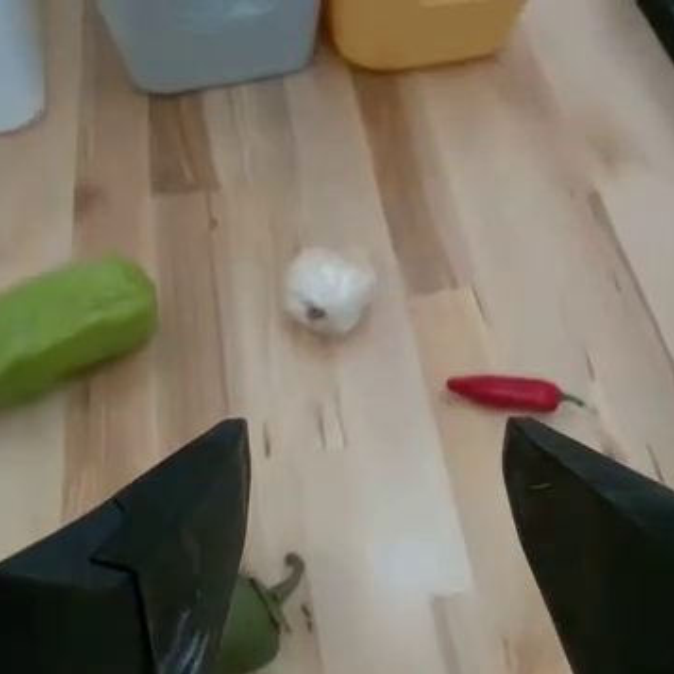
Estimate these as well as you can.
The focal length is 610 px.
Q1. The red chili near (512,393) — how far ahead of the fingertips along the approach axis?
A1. Approximately 6.6 in.

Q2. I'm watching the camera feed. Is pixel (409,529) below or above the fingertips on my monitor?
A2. Below.

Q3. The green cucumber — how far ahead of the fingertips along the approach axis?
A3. Approximately 5.8 in.

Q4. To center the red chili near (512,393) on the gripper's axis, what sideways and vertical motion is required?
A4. 3.1 in to the right, then 2.7 in down.

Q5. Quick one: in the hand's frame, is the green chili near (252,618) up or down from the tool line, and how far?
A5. 4.7 in down.

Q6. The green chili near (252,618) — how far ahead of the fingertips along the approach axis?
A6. Approximately 3.1 in.

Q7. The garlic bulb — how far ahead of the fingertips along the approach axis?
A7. Approximately 7.1 in.

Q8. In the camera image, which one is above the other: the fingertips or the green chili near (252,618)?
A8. The fingertips.

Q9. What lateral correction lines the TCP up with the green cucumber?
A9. 5.5 in to the left.

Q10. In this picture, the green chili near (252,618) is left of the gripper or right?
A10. Left.

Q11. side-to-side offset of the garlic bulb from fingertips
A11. 0.3 in to the left.

